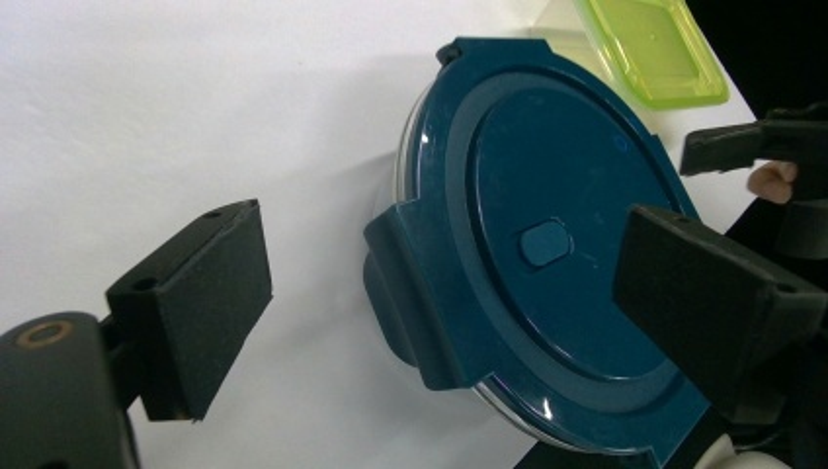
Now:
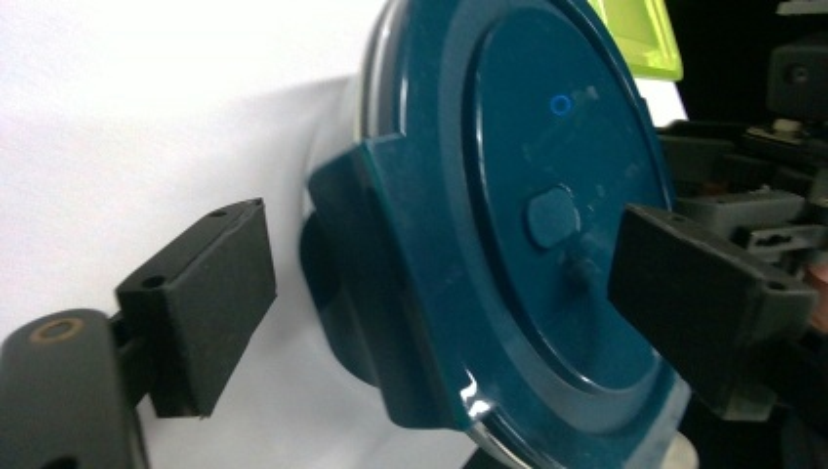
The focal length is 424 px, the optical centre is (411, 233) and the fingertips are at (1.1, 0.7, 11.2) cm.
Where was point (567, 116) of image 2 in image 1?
[562, 165]
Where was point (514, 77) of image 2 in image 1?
[509, 143]
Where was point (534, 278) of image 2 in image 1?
[530, 288]
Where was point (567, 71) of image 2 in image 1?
[560, 132]
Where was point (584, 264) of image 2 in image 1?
[581, 277]
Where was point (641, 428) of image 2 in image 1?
[658, 412]
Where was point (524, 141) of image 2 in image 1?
[518, 190]
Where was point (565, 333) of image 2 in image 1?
[561, 328]
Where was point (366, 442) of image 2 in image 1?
[430, 430]
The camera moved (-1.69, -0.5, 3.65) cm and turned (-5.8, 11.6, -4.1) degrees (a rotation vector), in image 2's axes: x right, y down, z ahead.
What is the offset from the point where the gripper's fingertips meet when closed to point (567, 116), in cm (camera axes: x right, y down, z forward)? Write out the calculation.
Match in image 1: (562, 165)
Lens distortion: small
With the camera's turn undone = (562, 165) rotated by (5.8, -11.6, 4.1) degrees = (478, 132)
Parallax in x = 478 - 567 = -89 px
Pixels from centre = 478 - 411 = 67 px
Depth = (focal length · move right - pixels from centre · move ahead) / parallax = (424 · (-1.69) - 67 · 3.65) / (-89) = (-716.56 - 244.55) / (-89) = -961.11 / (-89) = 10.8 cm
Right of the camera = (x - centre x) · depth / focal length = (567 - 411) · 10.8 / 424 = 4.0 cm
Down from the camera = (y - centre y) · depth / focal length = (116 - 233) · 10.8 / 424 = -3.0 cm
From the fingertips = (right, down, depth) - fingertips = (4.0, -3.0, 10.8) - (1.1, 0.7, 11.2) = (2.9, -3.7, -0.4) cm
Would the fingertips close on that exact spot? no
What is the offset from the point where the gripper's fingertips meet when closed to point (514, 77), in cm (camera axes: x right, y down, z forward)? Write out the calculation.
Match in image 1: (509, 143)
Lens distortion: small
With the camera's turn undone = (509, 143) rotated by (5.8, -11.6, 4.1) degrees = (431, 104)
Parallax in x = 431 - 514 = -83 px
Pixels from centre = 431 - 411 = 20 px
Depth = (focal length · move right - pixels from centre · move ahead) / parallax = (424 · (-1.69) - 20 · 3.65) / (-83) = (-716.56 - 73) / (-83) = -789.56 / (-83) = 9.5 cm
Right of the camera = (x - centre x) · depth / focal length = (514 - 411) · 9.5 / 424 = 2.3 cm
Down from the camera = (y - centre y) · depth / focal length = (77 - 233) · 9.5 / 424 = -3.5 cm
From the fingertips = (right, down, depth) - fingertips = (2.3, -3.5, 9.5) - (1.1, 0.7, 11.2) = (1.2, -4.2, -1.7) cm
Would the fingertips close on that exact spot? no
